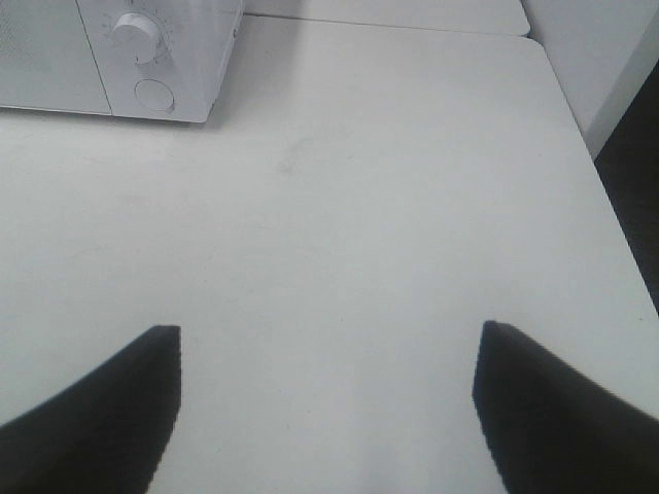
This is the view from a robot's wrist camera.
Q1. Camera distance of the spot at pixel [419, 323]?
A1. 40.4 centimetres

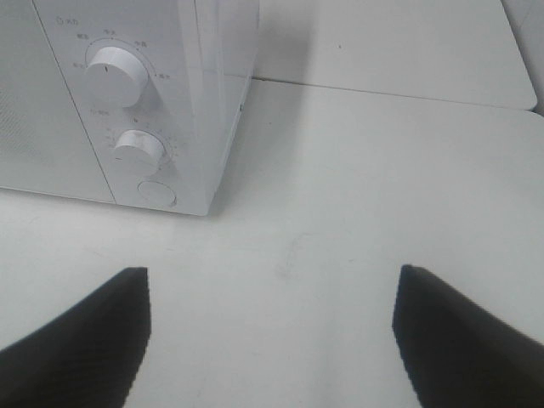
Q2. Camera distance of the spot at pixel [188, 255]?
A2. 41.2 centimetres

